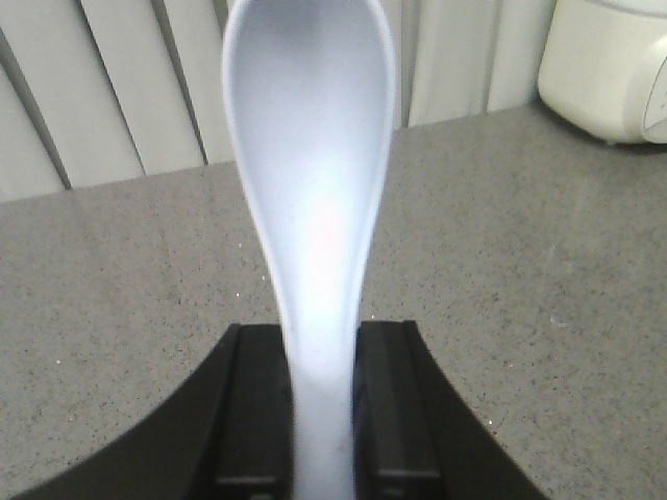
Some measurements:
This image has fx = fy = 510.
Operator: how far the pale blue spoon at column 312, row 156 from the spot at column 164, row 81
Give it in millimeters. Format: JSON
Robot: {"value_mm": 568}
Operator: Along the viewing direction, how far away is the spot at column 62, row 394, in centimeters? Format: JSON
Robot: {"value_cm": 43.9}
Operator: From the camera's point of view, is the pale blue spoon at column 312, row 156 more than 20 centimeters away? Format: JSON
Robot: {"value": false}
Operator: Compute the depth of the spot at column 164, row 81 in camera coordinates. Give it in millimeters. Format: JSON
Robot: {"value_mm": 626}
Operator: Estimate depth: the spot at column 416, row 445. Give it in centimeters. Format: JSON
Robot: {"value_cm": 7.5}
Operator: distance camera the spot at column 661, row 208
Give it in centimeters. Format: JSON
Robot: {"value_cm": 57.0}
